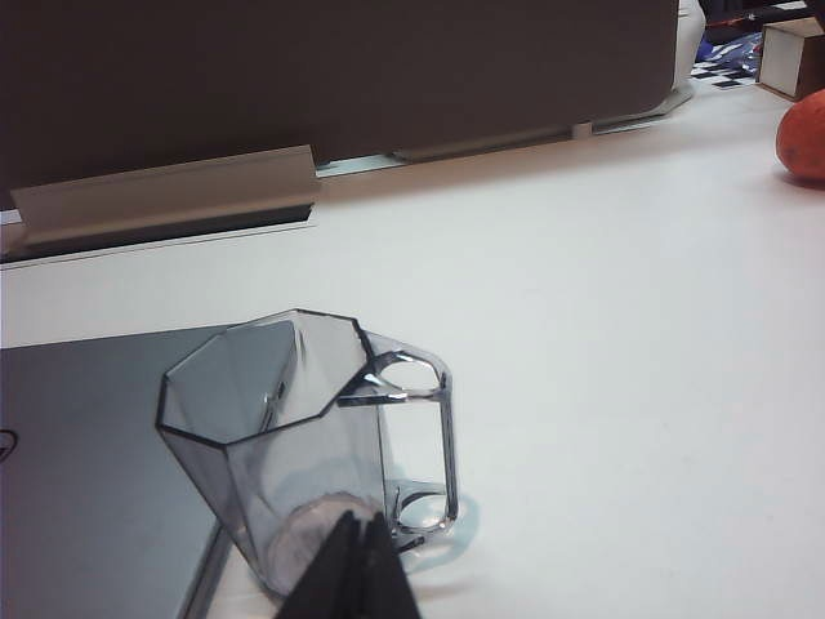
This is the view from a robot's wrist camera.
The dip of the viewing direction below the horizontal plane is 31 deg.
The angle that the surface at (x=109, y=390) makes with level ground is 0 deg.
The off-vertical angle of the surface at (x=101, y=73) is 3 deg.
